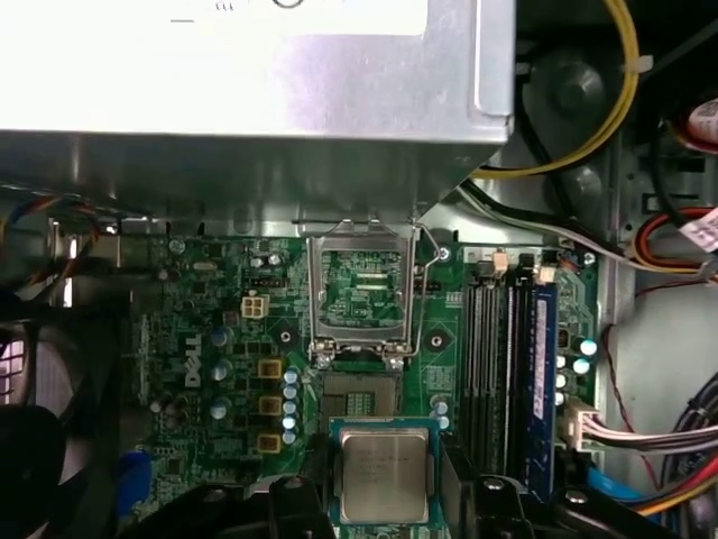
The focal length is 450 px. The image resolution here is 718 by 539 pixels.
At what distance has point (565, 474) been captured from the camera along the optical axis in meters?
0.201

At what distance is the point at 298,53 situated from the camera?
79 mm

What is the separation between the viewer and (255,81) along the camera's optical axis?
79 mm

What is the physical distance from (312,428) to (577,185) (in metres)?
0.184

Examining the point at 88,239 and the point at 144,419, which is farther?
the point at 144,419

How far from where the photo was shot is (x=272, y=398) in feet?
0.702

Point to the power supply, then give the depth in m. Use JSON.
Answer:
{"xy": [226, 79], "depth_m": 0.079}

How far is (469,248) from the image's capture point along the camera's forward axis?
8.69 inches

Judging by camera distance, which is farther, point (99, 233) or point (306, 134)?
point (99, 233)

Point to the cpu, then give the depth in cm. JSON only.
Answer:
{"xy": [384, 473], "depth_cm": 14.6}

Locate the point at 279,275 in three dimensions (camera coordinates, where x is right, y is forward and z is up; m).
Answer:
(-0.040, 0.221, 0.000)

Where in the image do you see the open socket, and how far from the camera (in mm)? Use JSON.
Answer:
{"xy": [359, 395], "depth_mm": 219}

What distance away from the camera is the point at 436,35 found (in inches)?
3.11

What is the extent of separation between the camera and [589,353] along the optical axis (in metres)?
0.214

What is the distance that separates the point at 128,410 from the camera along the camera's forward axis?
215mm

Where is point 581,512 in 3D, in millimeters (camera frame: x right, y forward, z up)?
(50, 98, -53)

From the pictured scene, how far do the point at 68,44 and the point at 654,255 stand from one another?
22.4 cm

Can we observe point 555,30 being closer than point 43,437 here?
No

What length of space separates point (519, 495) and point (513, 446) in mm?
119
